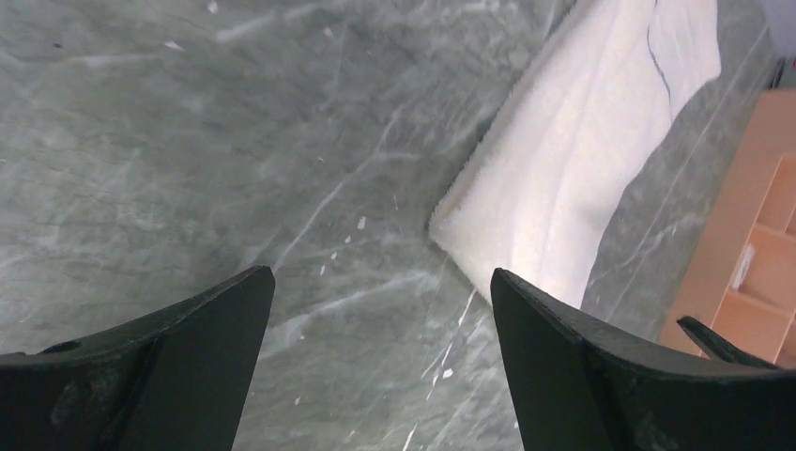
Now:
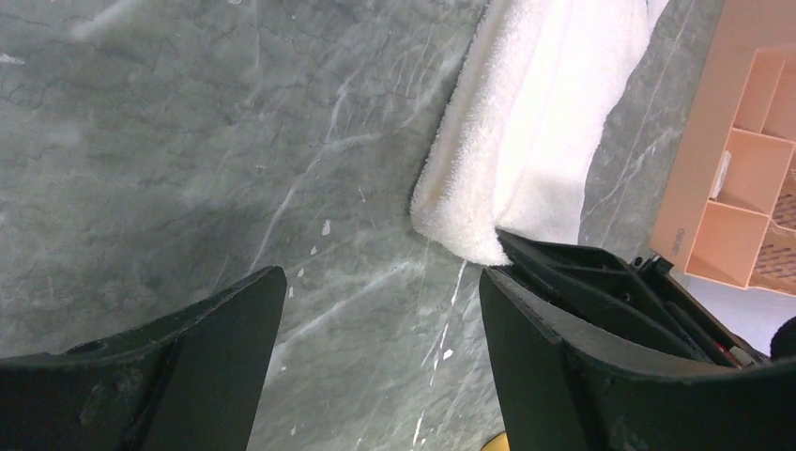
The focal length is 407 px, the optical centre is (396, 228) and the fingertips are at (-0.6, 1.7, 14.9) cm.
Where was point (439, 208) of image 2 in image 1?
[451, 215]
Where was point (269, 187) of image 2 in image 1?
[324, 177]
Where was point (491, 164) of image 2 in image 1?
[503, 191]
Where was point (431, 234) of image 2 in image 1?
[443, 240]
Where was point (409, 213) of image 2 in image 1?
[429, 224]
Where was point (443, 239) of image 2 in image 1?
[453, 247]
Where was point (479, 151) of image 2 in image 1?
[494, 176]
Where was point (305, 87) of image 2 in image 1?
[367, 106]
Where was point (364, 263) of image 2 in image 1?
[387, 263]
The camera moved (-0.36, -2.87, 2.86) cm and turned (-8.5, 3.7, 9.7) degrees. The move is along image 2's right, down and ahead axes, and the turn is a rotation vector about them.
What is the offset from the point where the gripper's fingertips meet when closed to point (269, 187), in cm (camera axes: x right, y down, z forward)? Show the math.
Match in image 1: (324, 177)
Lens distortion: small
Without the rotation = (324, 177) rotated by (8.5, -3.7, -9.7) degrees = (281, 129)
Disparity in y = 129 - 187 = -58 px
Pixels from centre = 129 - 228 = -99 px
Depth = (focal length · move down - pixels from centre · move ahead) / disparity = (407 · (-2.87) - (-99) · 2.86) / (-58) = (-1168.09 - (-283.14)) / (-58) = -884.95 / (-58) = 15.3 cm
Right of the camera = (x - centre x) · depth / focal length = (269 - 396) · 15.3 / 407 = -4.8 cm
Down from the camera = (y - centre y) · depth / focal length = (187 - 228) · 15.3 / 407 = -1.5 cm
Offset = (right, down, depth) - fingertips = (-4.8, -1.5, 15.3) - (-0.6, 1.7, 14.9) = (-4.2, -3.2, 0.4) cm
Between the fingers? no
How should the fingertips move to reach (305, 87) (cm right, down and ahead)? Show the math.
Match in image 1: (367, 106)
Lens distortion: small
Without the rotation = (367, 106) rotated by (8.5, -3.7, -9.7) degrees = (311, 45)
Disparity in y = 45 - 87 = -42 px
Pixels from centre = 45 - 228 = -183 px
Depth = (focal length · move down - pixels from centre · move ahead) / disparity = (407 · (-2.87) - (-183) · 2.86) / (-42) = (-1168.09 - (-523.38)) / (-42) = -644.71 / (-42) = 15.4 cm
Right of the camera = (x - centre x) · depth / focal length = (305 - 396) · 15.4 / 407 = -3.4 cm
Down from the camera = (y - centre y) · depth / focal length = (87 - 228) · 15.4 / 407 = -5.3 cm
Offset = (right, down, depth) - fingertips = (-3.4, -5.3, 15.4) - (-0.6, 1.7, 14.9) = (-2.8, -7.0, 0.5) cm
Between the fingers? no
